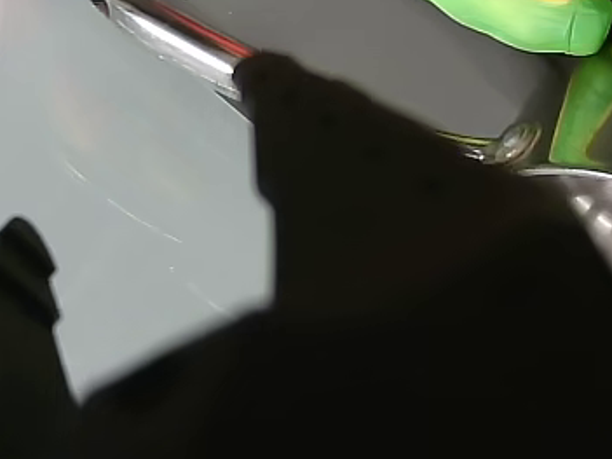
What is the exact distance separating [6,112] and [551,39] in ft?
1.304

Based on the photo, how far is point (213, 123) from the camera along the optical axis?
0.597 m

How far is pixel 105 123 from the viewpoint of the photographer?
1.837ft

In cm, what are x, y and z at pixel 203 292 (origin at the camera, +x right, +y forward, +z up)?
(-8.0, 58.7, -5.0)

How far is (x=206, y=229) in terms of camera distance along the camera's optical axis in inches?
23.26

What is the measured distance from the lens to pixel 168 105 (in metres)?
0.583

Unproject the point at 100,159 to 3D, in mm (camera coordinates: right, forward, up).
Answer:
(-156, 556, 52)

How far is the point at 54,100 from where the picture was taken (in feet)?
1.782

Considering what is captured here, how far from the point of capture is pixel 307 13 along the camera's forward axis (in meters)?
0.470

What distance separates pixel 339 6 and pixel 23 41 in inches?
10.05

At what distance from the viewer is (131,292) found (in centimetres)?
56.2

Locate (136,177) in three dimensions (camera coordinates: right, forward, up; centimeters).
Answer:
(-13.0, 56.8, 3.9)

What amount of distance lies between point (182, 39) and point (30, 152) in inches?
9.56

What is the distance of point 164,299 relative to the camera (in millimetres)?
574

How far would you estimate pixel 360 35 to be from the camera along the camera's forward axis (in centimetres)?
45.9

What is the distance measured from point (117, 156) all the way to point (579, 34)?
0.371 meters
